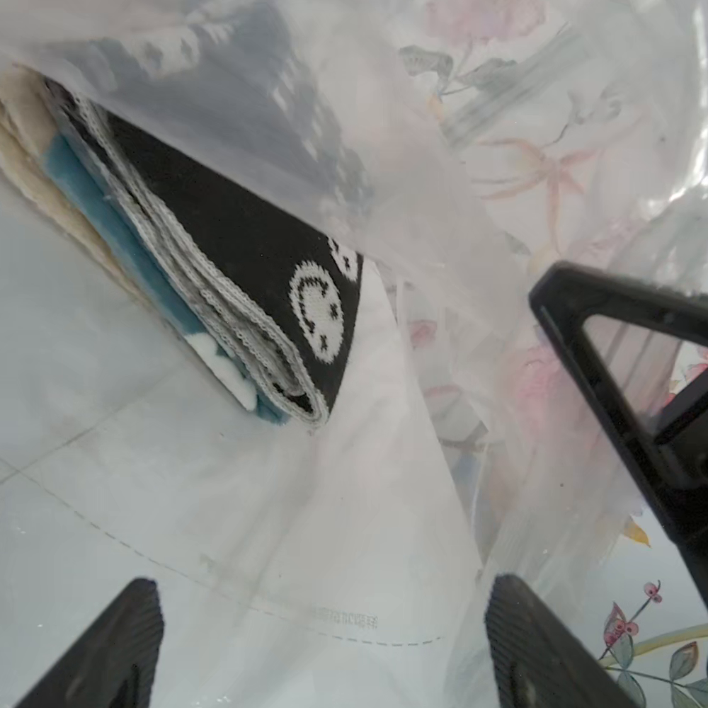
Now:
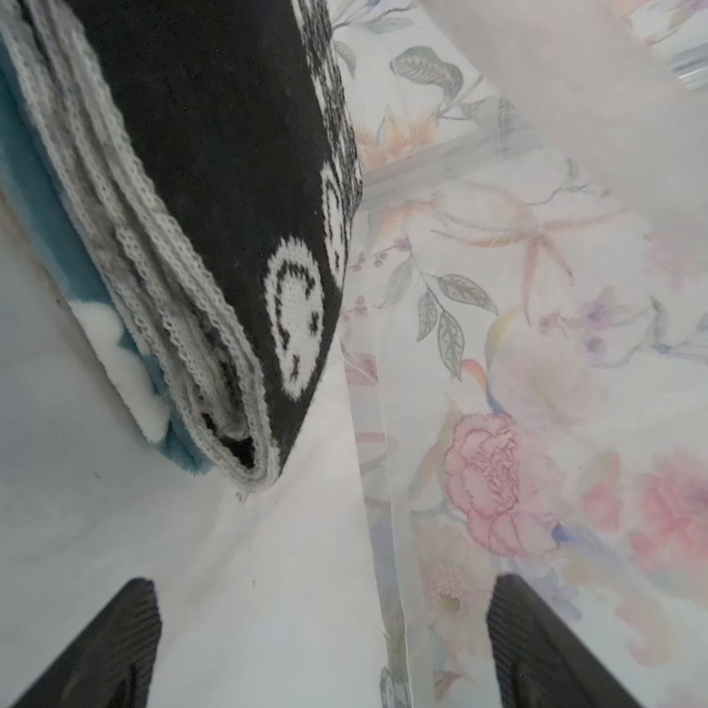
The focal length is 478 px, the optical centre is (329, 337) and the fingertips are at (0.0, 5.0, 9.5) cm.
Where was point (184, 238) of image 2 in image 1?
[235, 287]
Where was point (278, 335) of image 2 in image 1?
[305, 326]
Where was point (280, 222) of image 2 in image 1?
[293, 255]
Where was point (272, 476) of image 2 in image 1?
[325, 414]
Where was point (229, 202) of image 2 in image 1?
[258, 256]
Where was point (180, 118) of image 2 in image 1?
[219, 224]
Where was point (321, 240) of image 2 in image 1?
[328, 254]
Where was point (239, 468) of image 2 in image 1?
[304, 414]
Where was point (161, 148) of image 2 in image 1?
[213, 243]
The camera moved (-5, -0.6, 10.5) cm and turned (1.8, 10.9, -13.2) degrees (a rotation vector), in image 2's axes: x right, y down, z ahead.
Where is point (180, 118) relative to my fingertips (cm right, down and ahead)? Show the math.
Match in image 1: (219, 224)
Lens distortion: small
Without the rotation = (219, 224) rotated by (-1.8, -10.9, 13.2) degrees = (149, 199)
Disparity in y = 199 - 118 = 81 px
Pixels from centre = 199 - 337 = -138 px
Depth = (focal length · move down - pixels from centre · move ahead) / disparity = (478 · (-0.6) - (-138) · 10.5) / 81 = (-286.8 - (-1449)) / 81 = 1162.2 / 81 = 14.3 cm
Right of the camera ≈ -4.4 cm
Down from the camera ≈ -6.1 cm
From the fingertips = (right, down, depth) - fingertips = (-4.4, -6.1, 14.3) - (0.0, 5.0, 9.5) = (-4.4, -11.1, 4.8) cm
Would the fingertips close on that exact spot? no
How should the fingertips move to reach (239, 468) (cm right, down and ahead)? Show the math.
Match in image 1: (304, 414)
Lens distortion: small
Without the rotation = (304, 414) rotated by (-1.8, -10.9, 13.2) degrees = (192, 413)
Disparity in y = 413 - 468 = -55 px
Pixels from centre = 413 - 337 = 76 px
Depth = (focal length · move down - pixels from centre · move ahead) / disparity = (478 · (-0.6) - 76 · 10.5) / (-55) = (-286.8 - 798) / (-55) = -1084.8 / (-55) = 19.7 cm
Right of the camera ≈ -3.7 cm
Down from the camera ≈ 5.0 cm
From the fingertips = (right, down, depth) - fingertips = (-3.7, 5.0, 19.7) - (0.0, 5.0, 9.5) = (-3.7, 0.0, 10.2) cm
Would the fingertips close on that exact spot? no
